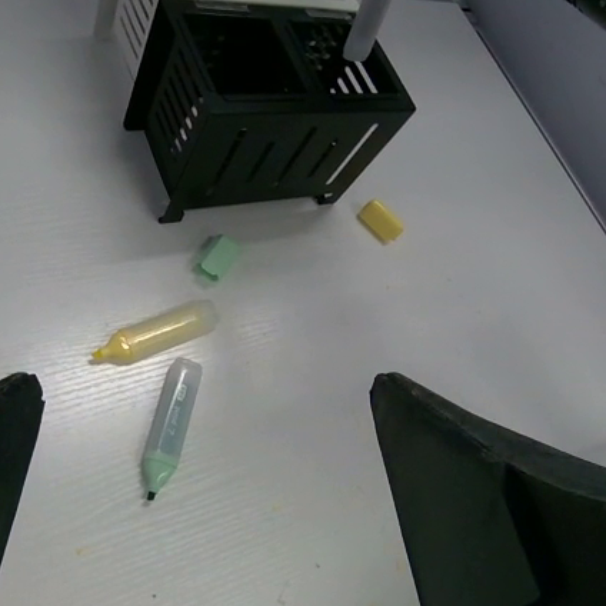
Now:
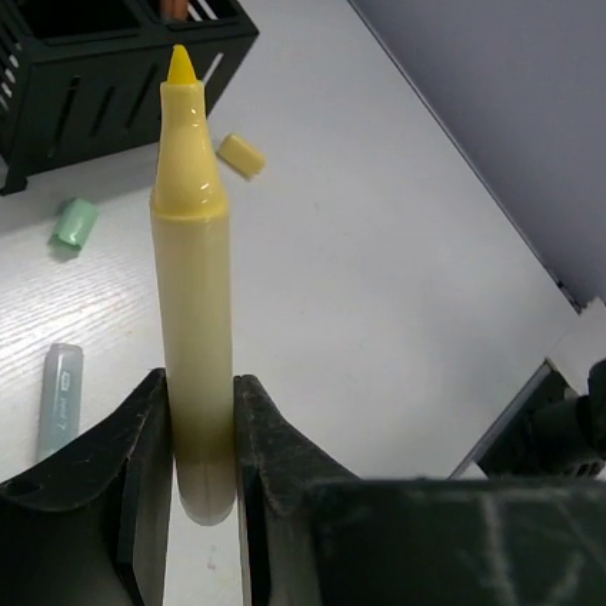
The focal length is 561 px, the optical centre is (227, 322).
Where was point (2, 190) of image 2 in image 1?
[161, 219]
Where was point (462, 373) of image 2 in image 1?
hidden
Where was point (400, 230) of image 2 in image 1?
[535, 318]
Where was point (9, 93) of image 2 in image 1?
[184, 137]
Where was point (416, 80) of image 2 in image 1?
[577, 173]
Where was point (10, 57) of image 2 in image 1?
[192, 108]
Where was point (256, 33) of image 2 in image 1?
[413, 109]
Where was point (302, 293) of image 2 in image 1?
[419, 360]
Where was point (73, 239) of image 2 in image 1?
[213, 270]
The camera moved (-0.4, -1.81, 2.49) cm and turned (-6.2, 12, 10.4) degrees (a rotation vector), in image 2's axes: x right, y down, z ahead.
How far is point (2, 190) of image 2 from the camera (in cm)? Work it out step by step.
In image 1: (161, 219)
Lens distortion: small
Without the rotation = (161, 219) rotated by (6.2, -12, -10.4) degrees = (9, 174)
Shift in y = 174 - 190 = -16 px
Pixels from centre = 174 - 322 = -148 px
Depth = (focal length · move down - pixels from centre · move ahead) / shift = (561 · (-1.81) - (-148) · 2.49) / (-16) = (-1015.41 - (-368.52)) / (-16) = -646.89 / (-16) = 40.4 cm
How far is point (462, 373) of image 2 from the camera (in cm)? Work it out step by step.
In image 1: hidden, so can't triangulate
Estimated depth ≈ 56.5 cm
